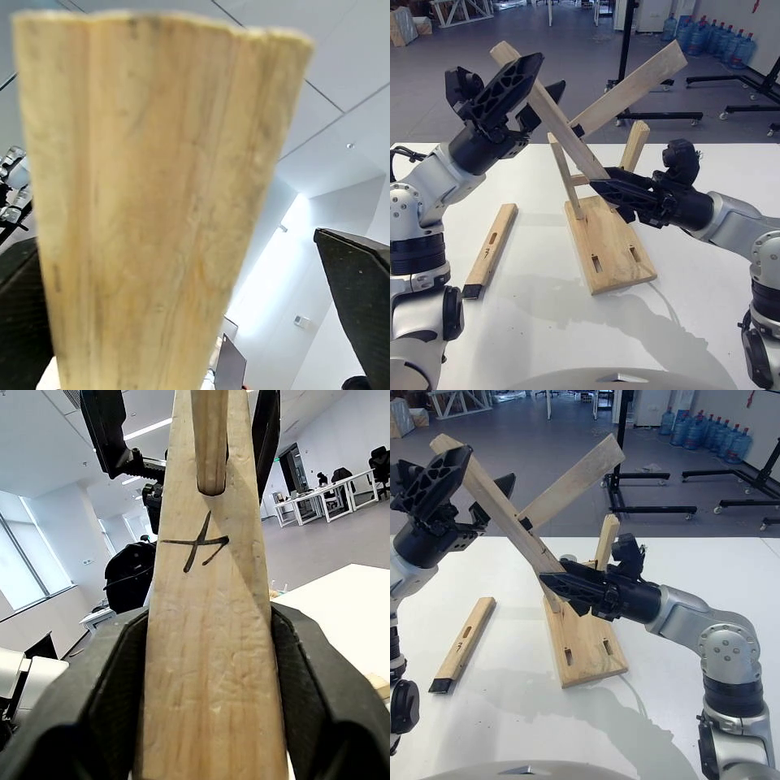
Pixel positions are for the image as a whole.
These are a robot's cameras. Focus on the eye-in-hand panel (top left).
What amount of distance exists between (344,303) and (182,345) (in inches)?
2.01

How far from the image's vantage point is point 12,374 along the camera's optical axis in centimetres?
5.6

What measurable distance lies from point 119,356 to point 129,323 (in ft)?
0.039

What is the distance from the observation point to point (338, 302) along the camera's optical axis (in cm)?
7.3

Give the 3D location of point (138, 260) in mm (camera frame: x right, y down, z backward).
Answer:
(-15, 17, -64)

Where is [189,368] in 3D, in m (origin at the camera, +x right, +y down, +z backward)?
(-0.002, 0.060, -0.081)

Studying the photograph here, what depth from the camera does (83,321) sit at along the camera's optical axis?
66 mm

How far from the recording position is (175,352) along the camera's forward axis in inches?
2.89

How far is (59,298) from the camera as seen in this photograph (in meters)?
0.065

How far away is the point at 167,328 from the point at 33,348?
0.112 feet

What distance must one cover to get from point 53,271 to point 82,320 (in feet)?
0.049

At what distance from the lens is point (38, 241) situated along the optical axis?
7.2 cm

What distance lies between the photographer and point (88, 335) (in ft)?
0.222

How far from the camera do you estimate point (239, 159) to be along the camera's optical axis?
0.062 meters

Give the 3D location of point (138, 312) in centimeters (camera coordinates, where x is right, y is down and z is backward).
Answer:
(-1.5, 3.2, -6.7)

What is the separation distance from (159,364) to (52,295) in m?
0.038

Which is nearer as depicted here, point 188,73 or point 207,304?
point 188,73

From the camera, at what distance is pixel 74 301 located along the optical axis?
2.56 inches

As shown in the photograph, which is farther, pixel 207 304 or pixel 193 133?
pixel 207 304

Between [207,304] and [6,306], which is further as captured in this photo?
[207,304]
